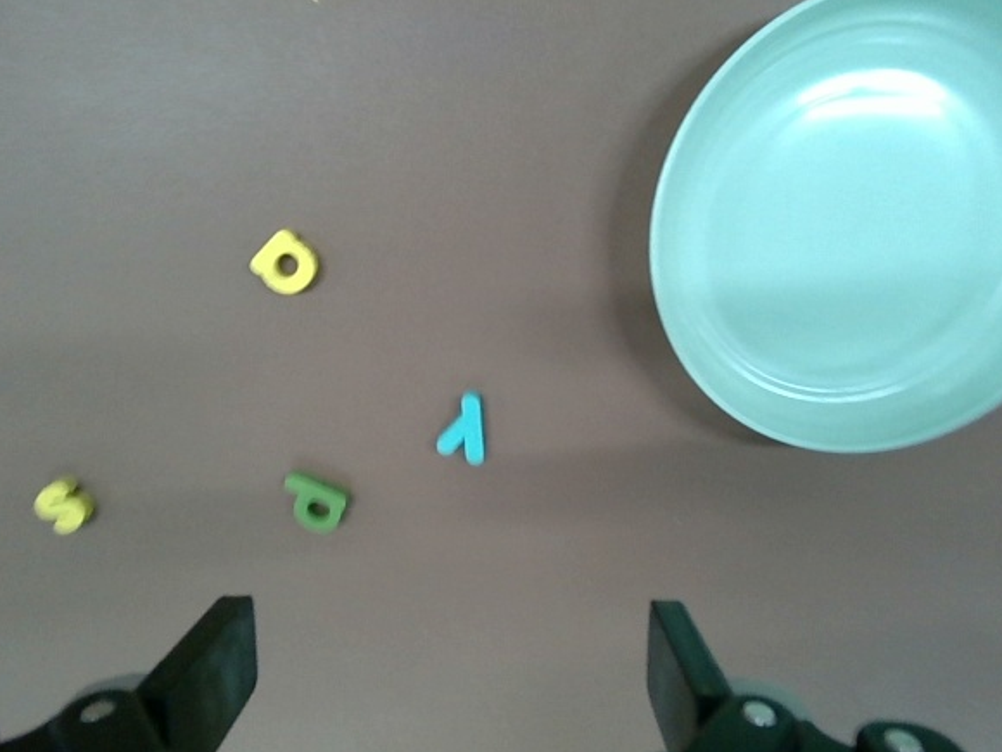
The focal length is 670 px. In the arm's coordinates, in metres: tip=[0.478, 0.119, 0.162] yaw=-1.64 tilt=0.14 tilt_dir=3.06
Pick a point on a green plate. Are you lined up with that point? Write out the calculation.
Green plate: pixel (869, 206)
Spot straight below the gripper: (475, 410)
Gap right in the image ≈ 0.179 m
Gap up in the image ≈ 0.094 m
Image right, in the arm's axes = (cos(yaw), sin(yaw)) = (cos(-1.64), sin(-1.64)) = (-0.069, -0.998)
Image up, in the arm's axes = (-sin(yaw), cos(yaw)) = (0.998, -0.069)
Move = gap right × image right + gap up × image up = 0.179 × (-0.069, -0.998) + 0.094 × (0.998, -0.069) = (0.081, -0.185) m
Target = tip + move = (0.478, 0.119) + (0.081, -0.185) = (0.559, -0.066) m
Length of the move = √(0.081² + (-0.185)²) = 0.202 m
Lined up (within 0.02 m)? 0.202 ≥ 0.02, so no
